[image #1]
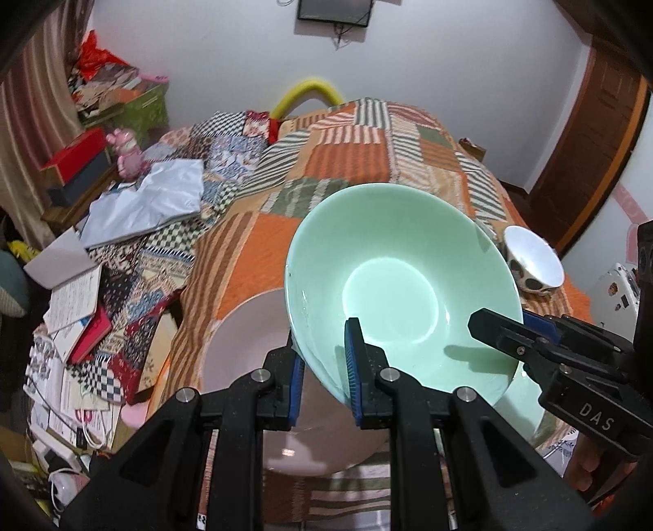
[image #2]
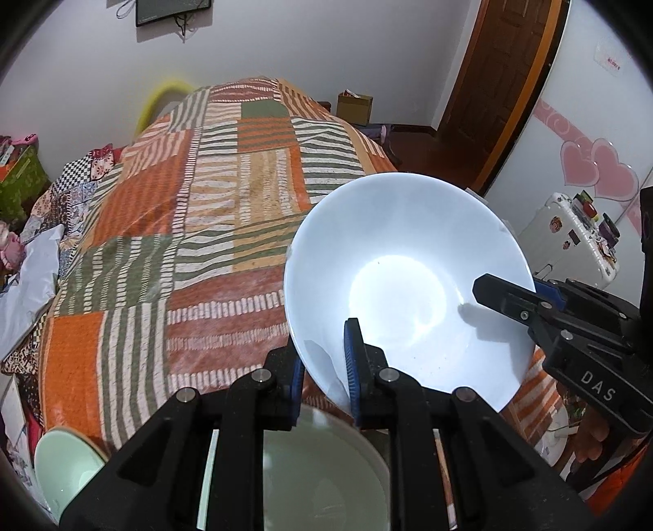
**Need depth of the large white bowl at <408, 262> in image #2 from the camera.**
16.8cm

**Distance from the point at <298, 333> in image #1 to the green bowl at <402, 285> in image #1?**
9.8cm

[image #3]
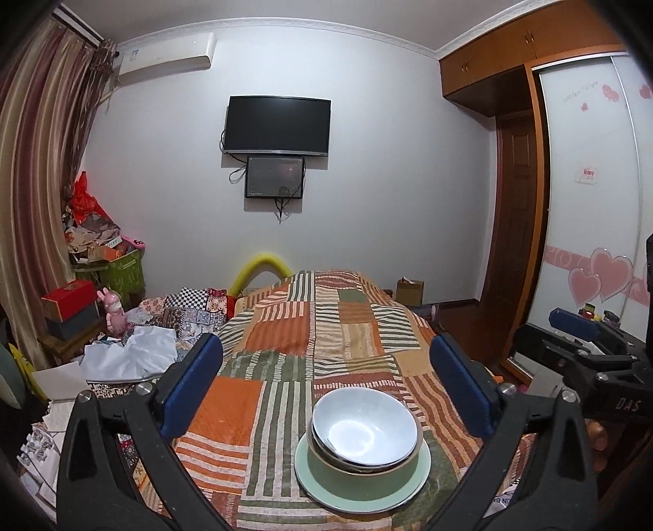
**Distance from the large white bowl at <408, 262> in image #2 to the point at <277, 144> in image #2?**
38.4cm

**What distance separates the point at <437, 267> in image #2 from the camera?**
16.6cm

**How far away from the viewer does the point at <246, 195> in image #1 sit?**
47.6cm

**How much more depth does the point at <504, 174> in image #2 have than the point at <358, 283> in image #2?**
84.9cm

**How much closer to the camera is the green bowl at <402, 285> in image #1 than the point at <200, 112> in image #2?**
28.7cm

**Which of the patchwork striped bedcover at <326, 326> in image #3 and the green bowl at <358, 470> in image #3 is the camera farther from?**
the patchwork striped bedcover

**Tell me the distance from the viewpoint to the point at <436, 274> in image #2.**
16.5cm

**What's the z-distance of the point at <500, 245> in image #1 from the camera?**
36.8cm

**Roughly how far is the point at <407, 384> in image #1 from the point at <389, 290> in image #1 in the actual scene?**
9.8cm

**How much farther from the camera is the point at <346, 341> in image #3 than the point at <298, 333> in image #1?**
59.4cm

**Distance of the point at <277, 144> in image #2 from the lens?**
43.7cm

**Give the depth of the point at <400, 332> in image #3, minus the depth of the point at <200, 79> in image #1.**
-37.5cm

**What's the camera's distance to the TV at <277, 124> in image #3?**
151.3cm

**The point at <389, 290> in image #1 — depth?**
16.6cm

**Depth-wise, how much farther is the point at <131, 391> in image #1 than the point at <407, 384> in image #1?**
22.0cm

